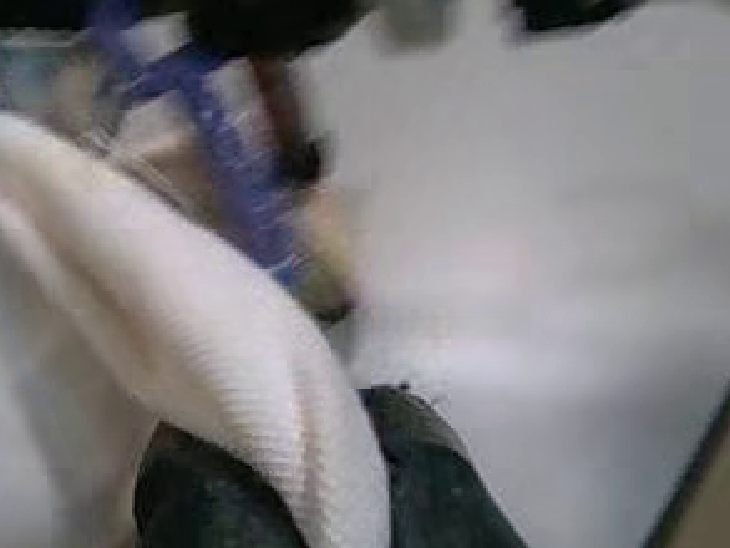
* **farther one between the point at [190, 372] and the point at [589, 377]:** The point at [589, 377].
* **the point at [541, 464] distance from viewpoint:** 247 mm.
* **closer to camera (the point at [641, 506] vs the point at [419, 1]):** The point at [419, 1].
* **the point at [210, 526] camera depth:** 63 mm.
* **the point at [594, 250] camera range:** 313 mm.
